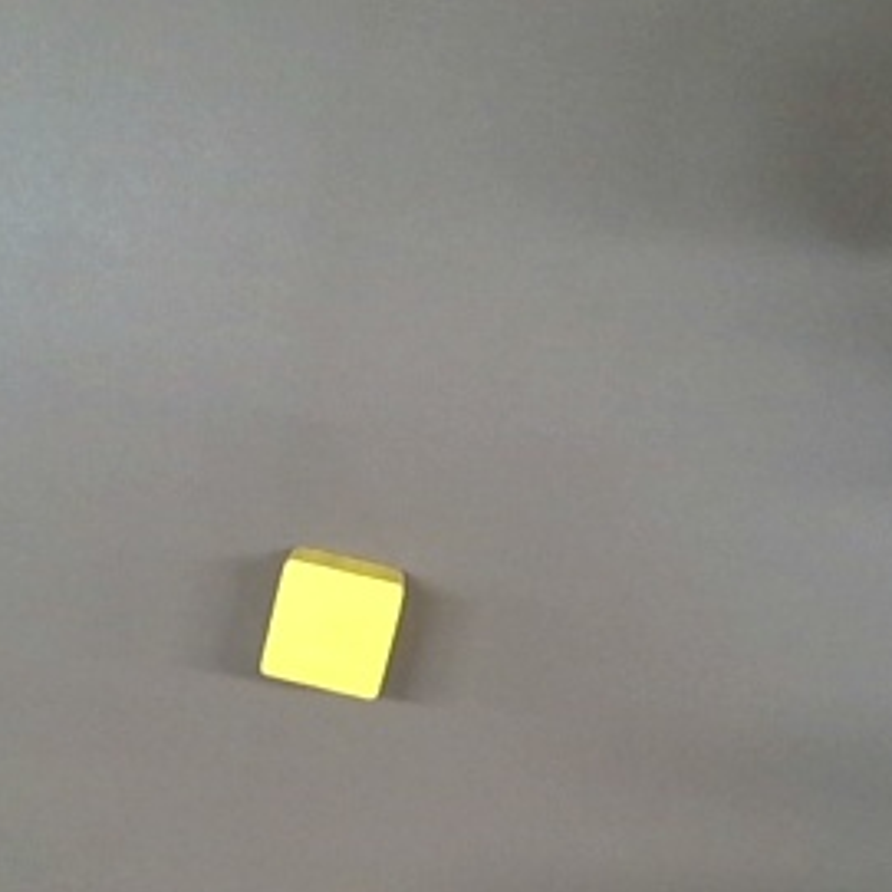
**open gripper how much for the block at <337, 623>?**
5 cm.

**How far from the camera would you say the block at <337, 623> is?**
52 cm.

